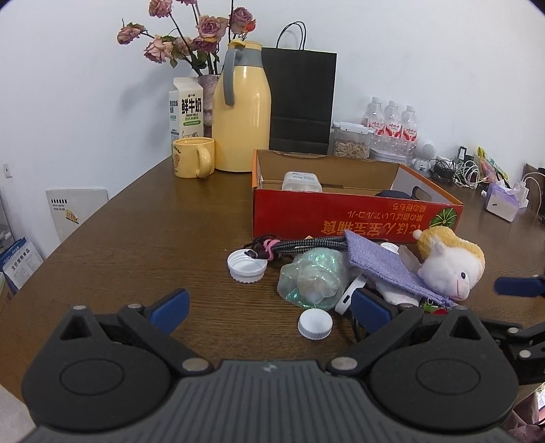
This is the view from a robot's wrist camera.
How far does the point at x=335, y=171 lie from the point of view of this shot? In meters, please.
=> 0.518 m.
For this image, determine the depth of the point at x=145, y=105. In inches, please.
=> 28.7 in.
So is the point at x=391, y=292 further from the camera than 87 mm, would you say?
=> Yes.
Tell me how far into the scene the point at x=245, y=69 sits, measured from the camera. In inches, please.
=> 19.0 in.
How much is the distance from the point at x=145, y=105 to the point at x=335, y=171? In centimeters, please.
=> 67.6 cm.
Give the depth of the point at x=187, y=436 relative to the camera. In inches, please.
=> 1.4 in.
